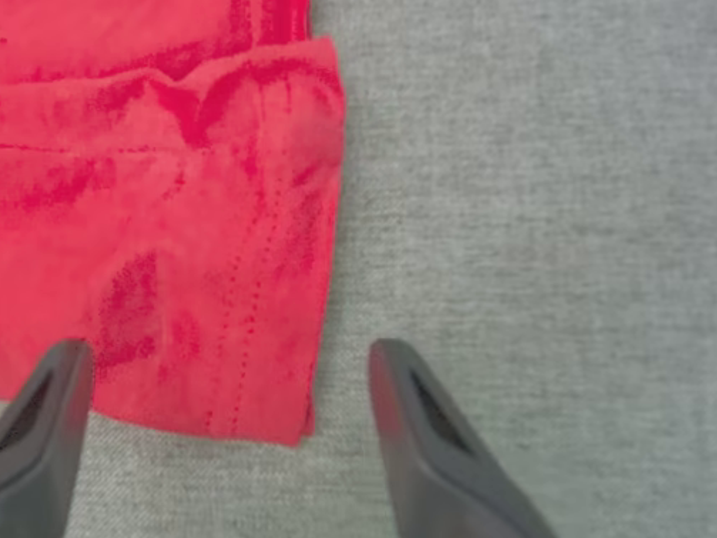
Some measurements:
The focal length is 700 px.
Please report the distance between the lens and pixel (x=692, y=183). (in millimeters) Approximately 163mm.
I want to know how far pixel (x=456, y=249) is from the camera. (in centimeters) Approximately 15.5cm.
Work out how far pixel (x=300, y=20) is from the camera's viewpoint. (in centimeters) Approximately 16.0cm.
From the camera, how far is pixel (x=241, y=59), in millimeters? Approximately 153mm.
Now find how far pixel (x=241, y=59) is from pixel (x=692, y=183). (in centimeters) Approximately 9.9cm.
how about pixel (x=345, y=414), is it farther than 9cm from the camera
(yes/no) Yes.
